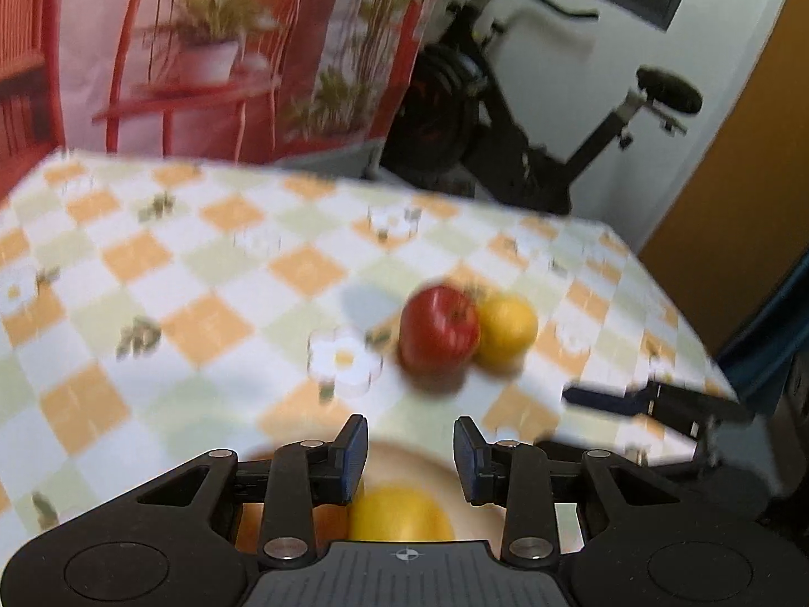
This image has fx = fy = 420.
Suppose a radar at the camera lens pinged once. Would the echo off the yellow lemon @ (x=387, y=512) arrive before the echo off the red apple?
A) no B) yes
B

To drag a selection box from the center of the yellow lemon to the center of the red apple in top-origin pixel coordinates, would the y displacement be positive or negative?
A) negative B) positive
A

